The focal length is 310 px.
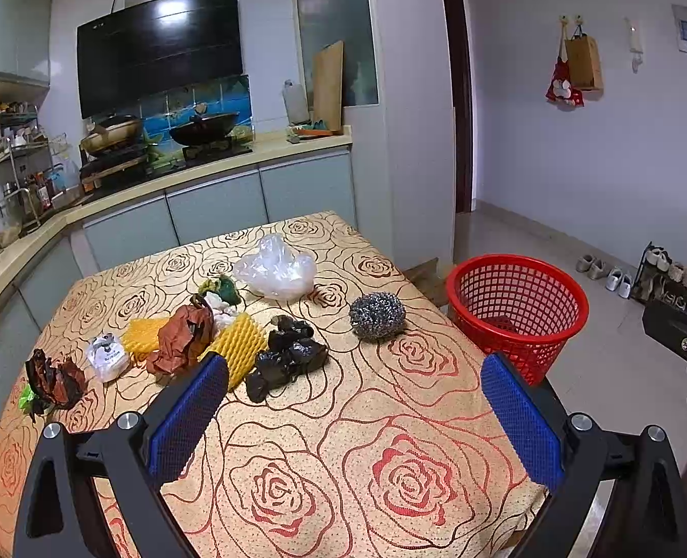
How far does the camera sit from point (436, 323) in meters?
0.345

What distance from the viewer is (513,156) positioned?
1960 mm

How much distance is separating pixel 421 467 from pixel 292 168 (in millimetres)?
1139

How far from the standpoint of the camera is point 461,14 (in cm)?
163.4

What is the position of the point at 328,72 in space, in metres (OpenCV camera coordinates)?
(-0.069, -0.868, 1.123)

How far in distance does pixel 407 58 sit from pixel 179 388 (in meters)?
1.134

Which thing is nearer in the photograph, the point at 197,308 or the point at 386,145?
the point at 197,308

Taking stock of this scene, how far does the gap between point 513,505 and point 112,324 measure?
555 millimetres

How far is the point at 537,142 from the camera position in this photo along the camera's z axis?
1716 millimetres

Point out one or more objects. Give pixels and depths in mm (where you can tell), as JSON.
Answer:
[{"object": "clear plastic bag", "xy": [277, 269]}, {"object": "dark red scrap", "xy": [54, 381]}, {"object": "steel scourer", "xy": [377, 314], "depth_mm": 314}, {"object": "white wrapper", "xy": [107, 356], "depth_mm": 297}, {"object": "rose-patterned cloth", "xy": [301, 465], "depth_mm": 216}, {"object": "crumpled black bag", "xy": [285, 356], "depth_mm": 285}]

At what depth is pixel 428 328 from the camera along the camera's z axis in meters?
0.340

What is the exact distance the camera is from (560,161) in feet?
5.300

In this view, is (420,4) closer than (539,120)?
Yes

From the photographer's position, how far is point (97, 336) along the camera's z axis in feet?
1.230

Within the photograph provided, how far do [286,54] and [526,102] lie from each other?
1.601m

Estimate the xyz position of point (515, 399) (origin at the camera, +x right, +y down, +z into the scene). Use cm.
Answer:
(5.2, 3.7, 8.1)

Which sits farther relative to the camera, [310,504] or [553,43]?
[553,43]

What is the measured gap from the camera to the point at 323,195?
1259mm
